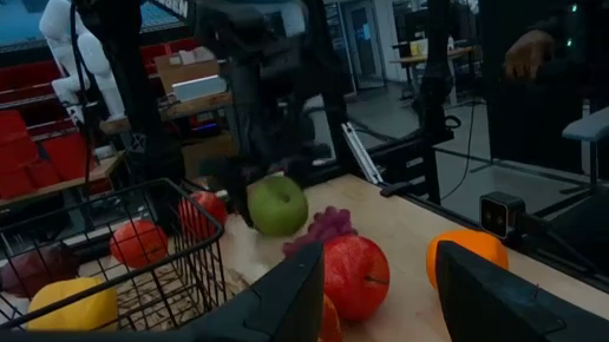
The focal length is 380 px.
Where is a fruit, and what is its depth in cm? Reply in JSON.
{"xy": [355, 284], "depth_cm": 35.5}
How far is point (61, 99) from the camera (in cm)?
210.0
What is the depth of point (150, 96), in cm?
62.4
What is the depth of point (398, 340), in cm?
35.7
